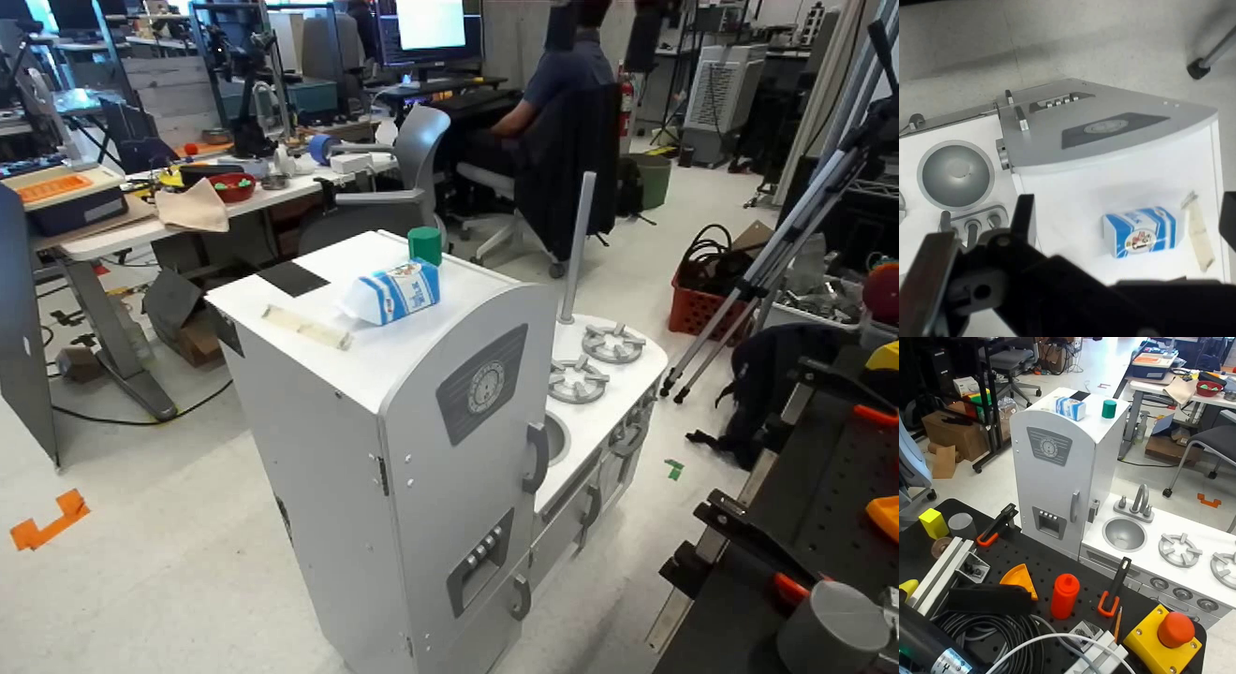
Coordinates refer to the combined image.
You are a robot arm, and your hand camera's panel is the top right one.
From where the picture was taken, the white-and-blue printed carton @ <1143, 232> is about 16 inches away.
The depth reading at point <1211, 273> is 19 inches.
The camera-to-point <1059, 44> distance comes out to 47 inches.
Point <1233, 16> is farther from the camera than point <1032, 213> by 45 inches.
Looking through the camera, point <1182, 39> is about 50 inches away.
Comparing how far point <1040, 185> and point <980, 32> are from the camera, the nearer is point <1040, 185>.
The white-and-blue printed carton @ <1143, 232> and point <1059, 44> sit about 37 inches from each other.
